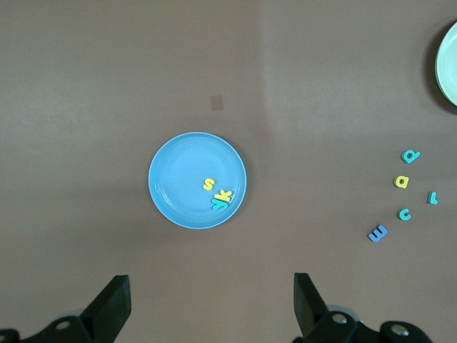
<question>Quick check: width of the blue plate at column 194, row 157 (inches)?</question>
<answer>7.7 in</answer>
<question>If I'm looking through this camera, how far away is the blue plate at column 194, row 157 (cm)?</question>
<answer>57.0 cm</answer>
